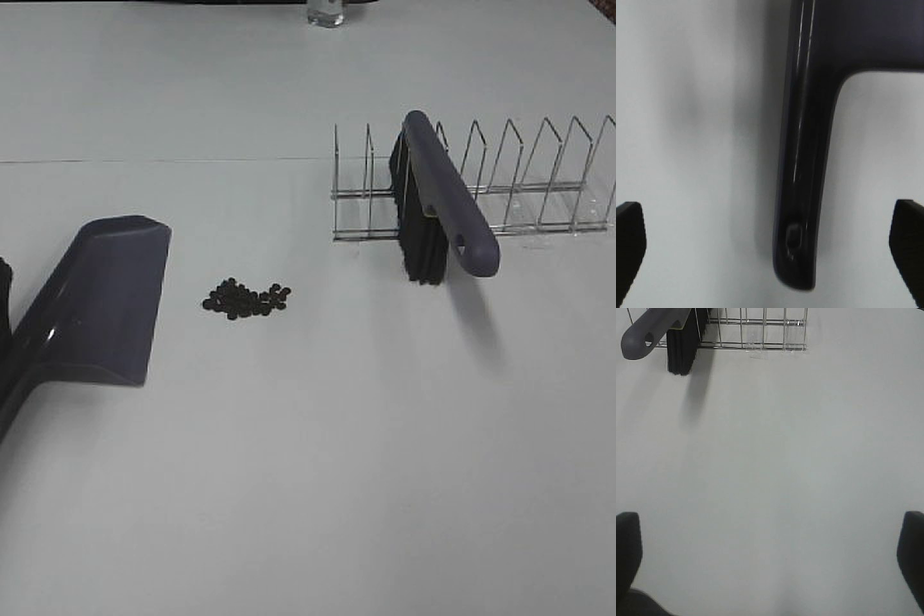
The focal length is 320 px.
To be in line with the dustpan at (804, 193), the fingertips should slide 0.027 m right.
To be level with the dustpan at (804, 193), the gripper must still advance 0.092 m.
